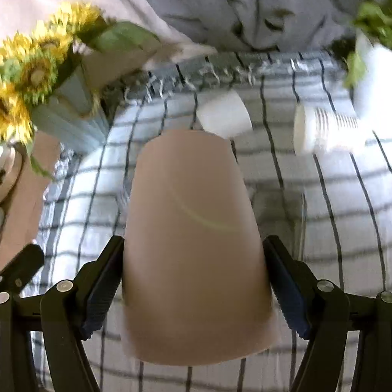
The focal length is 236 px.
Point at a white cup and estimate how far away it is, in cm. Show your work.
Position in the image: (225, 116)
Edges: (199, 123), (245, 106)
Size in the image = sqrt((245 - 199)**2 + (123 - 106)**2) = 49 px
Physical size ~ 6.9 cm
Depth = focal length * physical size / size in the image = 236 * 6.9 / 49 = 33.2 cm
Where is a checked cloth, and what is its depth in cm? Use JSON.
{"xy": [362, 221], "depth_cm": 23.8}
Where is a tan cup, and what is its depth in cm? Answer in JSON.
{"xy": [194, 244], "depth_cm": 8.1}
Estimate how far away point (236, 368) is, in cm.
19.3
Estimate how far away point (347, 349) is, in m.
0.165
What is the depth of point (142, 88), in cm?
45.9
